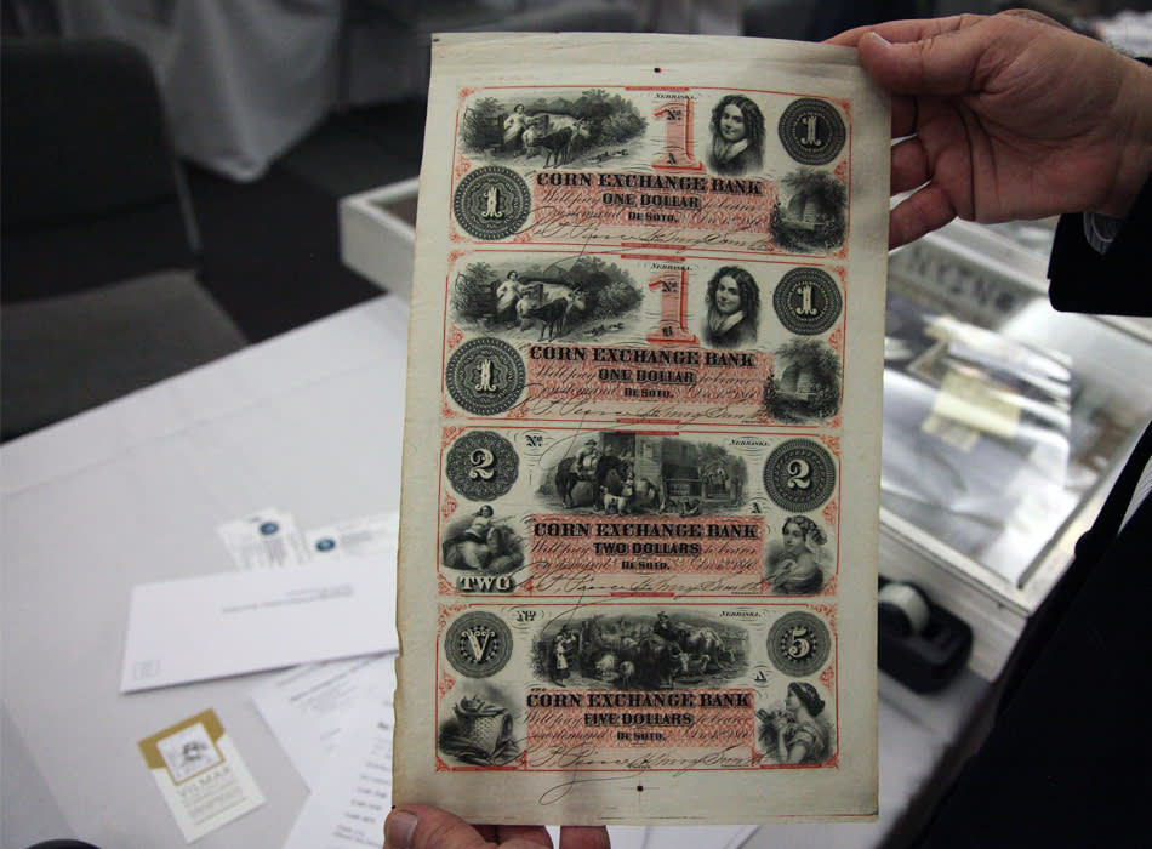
Q: How far into the scene is the white envelope, counting from the camera?
A: 72 cm B: 34 cm
A: A
Q: I'm curious how wide the aged paper is.
A: 24 cm B: 52 cm C: 113 cm D: 11 cm
A: A
Q: How big is the aged paper along its longest side?
A: 64 cm B: 40 cm
A: B
Q: How far away from the viewer does the aged paper sit?
A: 54 cm B: 112 cm C: 78 cm
A: A
